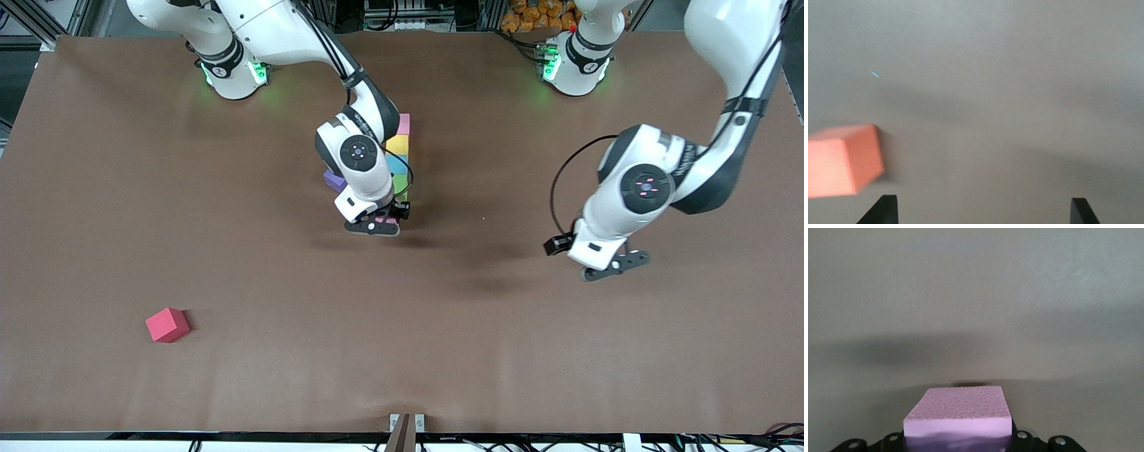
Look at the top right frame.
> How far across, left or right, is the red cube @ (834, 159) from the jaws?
From here, 14.7 centimeters to the left.
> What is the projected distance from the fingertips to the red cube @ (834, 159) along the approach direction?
10.8 centimeters.
